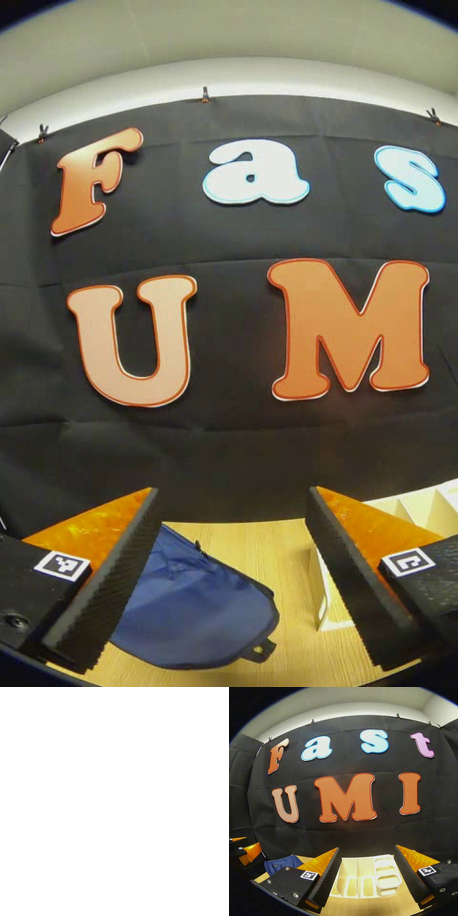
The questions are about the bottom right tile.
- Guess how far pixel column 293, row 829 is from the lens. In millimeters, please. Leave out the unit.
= 802
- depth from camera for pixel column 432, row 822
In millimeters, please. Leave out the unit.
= 599
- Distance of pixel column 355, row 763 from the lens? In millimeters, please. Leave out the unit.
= 710
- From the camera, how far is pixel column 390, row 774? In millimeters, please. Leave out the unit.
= 665
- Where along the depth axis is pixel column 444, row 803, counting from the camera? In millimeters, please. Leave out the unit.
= 570
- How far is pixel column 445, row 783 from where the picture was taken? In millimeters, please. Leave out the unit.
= 563
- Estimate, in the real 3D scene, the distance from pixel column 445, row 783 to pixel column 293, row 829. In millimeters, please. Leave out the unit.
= 1374
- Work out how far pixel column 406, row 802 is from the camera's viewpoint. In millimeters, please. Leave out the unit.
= 646
